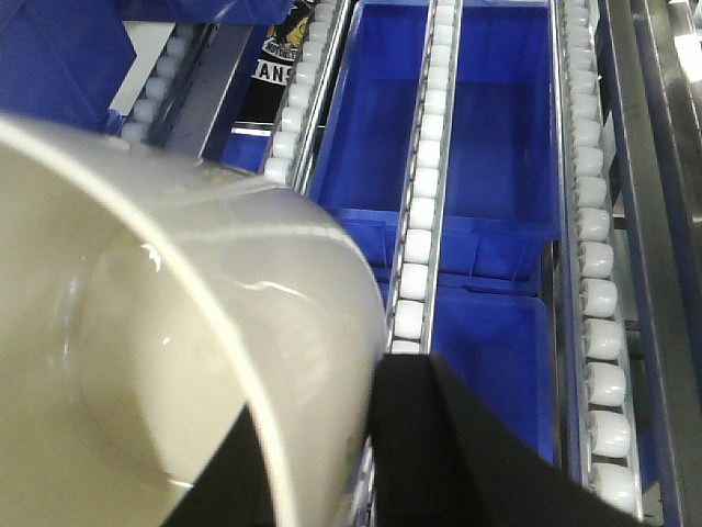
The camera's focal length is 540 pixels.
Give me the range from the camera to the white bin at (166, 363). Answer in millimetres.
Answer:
155 mm.
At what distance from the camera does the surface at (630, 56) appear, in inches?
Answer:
23.6 in.
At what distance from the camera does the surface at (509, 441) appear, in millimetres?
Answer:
81 mm.
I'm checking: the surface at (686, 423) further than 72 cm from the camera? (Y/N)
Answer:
N.
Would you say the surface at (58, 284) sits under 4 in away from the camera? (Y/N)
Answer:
N.
